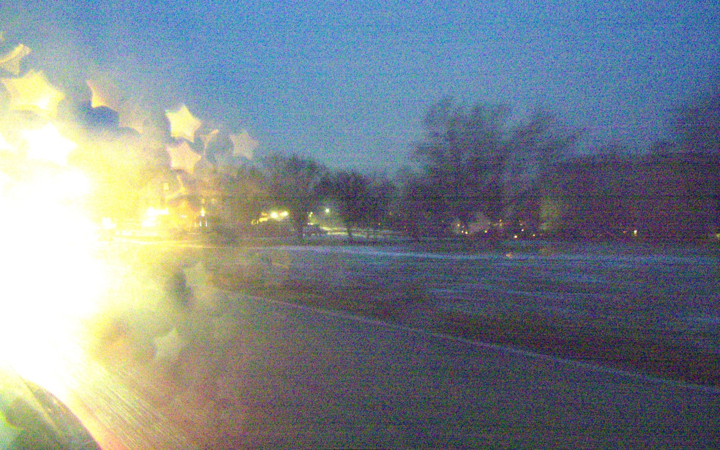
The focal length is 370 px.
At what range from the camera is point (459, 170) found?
21.2 m

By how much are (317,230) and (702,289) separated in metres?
67.6

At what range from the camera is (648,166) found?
216ft

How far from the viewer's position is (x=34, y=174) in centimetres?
6505

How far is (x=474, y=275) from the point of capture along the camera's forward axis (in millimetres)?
10209

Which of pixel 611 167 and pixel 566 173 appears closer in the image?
pixel 566 173

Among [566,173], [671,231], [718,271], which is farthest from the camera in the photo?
[671,231]

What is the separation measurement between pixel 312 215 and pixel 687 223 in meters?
65.7

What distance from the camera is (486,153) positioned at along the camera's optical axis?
80.1 feet

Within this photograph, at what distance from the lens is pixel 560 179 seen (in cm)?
2146

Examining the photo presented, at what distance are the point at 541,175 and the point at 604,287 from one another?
49.5 feet

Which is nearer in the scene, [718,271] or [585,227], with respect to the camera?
[718,271]

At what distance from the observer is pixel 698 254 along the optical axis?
1617cm

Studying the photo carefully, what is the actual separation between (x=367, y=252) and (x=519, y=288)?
14.4 meters

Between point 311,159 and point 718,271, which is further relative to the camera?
point 311,159

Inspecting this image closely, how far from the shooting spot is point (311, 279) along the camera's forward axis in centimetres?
1017

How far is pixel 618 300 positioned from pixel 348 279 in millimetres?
5858

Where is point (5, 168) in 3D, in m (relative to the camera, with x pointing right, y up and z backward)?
(-55.81, 8.50, -59.76)

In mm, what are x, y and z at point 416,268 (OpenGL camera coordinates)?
(2131, -1490, -12869)

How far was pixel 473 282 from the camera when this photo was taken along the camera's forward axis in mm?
8876

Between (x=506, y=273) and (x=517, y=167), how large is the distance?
12.3 meters

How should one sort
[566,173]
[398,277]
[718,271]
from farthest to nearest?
1. [566,173]
2. [718,271]
3. [398,277]

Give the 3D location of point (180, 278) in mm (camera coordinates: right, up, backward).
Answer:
(-5222, -1594, -11245)
